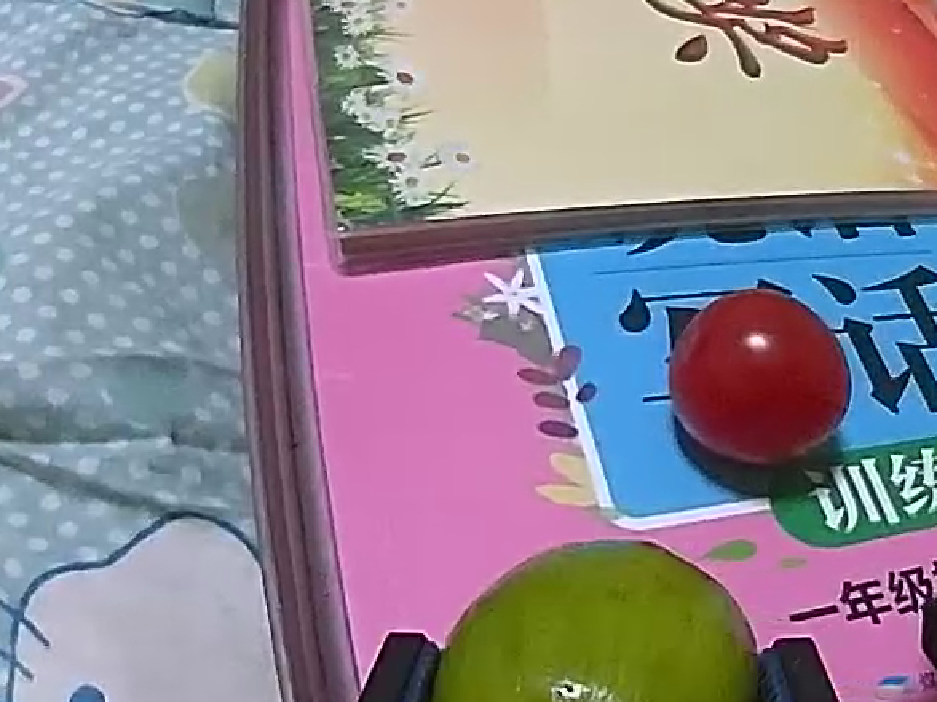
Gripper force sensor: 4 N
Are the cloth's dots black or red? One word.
White
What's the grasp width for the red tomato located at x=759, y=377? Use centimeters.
3.2 cm.
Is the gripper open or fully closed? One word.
Open
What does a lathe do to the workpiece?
Spins it against a cutter
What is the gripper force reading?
The gripper force reads 4 N.
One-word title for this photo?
Books
